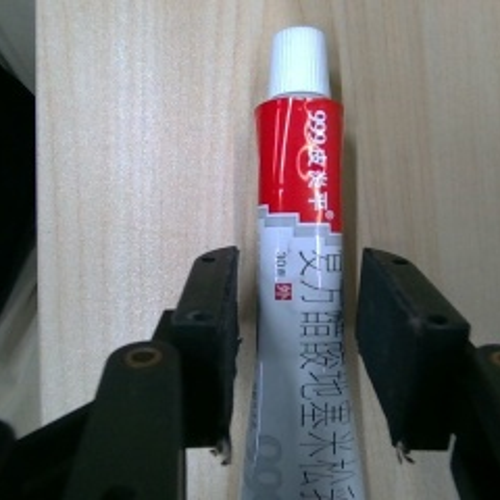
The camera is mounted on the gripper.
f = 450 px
<question>If the white cap at pixel column 298, row 71 were slid to the red-and-white tube, which way would it move in the image, down or up? Format: JSON</question>
<answer>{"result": "down"}</answer>
<question>Would a finger opening of 0.029 m be too small for the white cap at pixel column 298, row 71? Format: JSON</question>
<answer>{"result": false}</answer>
